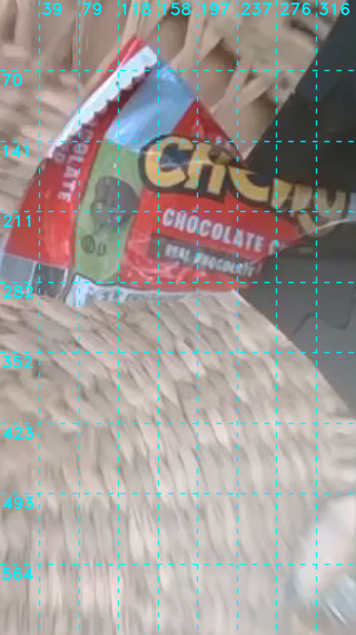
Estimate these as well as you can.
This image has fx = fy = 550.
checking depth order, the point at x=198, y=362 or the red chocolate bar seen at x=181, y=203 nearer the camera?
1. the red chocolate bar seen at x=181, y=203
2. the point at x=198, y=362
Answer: 1. the red chocolate bar seen at x=181, y=203
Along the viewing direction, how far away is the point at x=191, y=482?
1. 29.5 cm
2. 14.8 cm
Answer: 2. 14.8 cm
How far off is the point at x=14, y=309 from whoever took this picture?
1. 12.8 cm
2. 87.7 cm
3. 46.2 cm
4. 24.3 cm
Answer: 1. 12.8 cm
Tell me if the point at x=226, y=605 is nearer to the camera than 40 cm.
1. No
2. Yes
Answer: 2. Yes
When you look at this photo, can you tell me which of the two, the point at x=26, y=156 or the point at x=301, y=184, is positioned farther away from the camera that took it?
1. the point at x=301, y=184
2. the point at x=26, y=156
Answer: 2. the point at x=26, y=156
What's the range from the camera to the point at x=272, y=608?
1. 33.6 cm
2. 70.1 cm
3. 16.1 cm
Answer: 3. 16.1 cm
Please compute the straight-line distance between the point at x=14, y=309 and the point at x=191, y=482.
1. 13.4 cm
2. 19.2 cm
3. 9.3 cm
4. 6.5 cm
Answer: 4. 6.5 cm
